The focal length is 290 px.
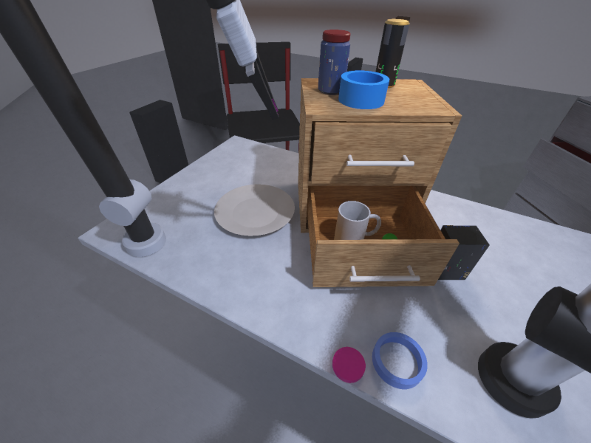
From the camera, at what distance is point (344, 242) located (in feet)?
1.82

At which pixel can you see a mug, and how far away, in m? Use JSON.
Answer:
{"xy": [353, 227], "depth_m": 0.669}

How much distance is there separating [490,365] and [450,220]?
0.44m

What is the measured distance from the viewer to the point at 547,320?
1.285ft

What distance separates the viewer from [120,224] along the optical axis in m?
0.65

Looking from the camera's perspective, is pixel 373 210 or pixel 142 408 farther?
pixel 142 408

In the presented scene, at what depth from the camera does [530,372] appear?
1.473 feet

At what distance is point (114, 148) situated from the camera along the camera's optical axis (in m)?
2.42

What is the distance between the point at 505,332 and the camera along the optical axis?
592 millimetres

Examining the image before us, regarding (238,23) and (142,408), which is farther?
(142,408)

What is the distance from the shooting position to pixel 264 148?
1.15 metres

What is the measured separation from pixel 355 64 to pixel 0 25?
1524 millimetres

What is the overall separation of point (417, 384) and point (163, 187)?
2.883 ft

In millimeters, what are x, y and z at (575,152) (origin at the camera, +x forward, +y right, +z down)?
(1384, 1356, -335)

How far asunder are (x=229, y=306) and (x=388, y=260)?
1.167ft

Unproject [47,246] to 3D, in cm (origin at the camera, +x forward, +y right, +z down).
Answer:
(159.4, -138.4, 14.2)

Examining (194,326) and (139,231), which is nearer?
(139,231)

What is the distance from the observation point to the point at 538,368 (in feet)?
1.43

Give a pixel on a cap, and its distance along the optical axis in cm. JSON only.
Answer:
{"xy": [349, 365], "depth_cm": 52.7}
